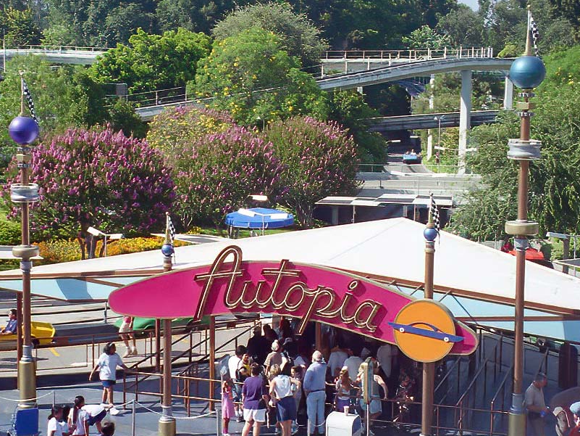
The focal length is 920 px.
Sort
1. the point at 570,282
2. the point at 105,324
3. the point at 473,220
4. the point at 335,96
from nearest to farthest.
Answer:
the point at 570,282 → the point at 105,324 → the point at 473,220 → the point at 335,96

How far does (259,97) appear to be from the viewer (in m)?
60.8

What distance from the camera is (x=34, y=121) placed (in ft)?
63.5

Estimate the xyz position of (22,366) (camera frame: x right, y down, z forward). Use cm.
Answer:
(-549, 304, 1914)

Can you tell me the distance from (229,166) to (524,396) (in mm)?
28197

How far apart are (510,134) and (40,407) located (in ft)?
79.4

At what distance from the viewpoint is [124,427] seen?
18571 millimetres

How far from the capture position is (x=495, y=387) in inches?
838

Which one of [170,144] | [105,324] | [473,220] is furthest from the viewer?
[170,144]

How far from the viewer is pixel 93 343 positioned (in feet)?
74.1

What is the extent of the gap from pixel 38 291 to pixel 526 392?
1094 centimetres

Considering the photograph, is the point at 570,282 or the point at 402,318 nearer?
the point at 402,318

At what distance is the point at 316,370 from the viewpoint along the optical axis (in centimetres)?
1708

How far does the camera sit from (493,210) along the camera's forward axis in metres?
37.6

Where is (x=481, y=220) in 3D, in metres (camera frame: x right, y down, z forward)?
(7.90, 0.12, 37.83)

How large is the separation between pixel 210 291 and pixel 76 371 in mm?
6185

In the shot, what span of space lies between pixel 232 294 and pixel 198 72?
51920 millimetres

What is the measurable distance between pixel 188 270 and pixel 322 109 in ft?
142

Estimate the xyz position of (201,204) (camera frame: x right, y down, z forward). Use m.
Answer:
(-4.18, -0.62, 43.83)

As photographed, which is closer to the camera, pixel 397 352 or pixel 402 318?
pixel 402 318

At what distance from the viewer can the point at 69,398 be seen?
20.5 metres

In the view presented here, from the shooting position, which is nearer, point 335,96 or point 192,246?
point 192,246

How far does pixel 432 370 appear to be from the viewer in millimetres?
16006
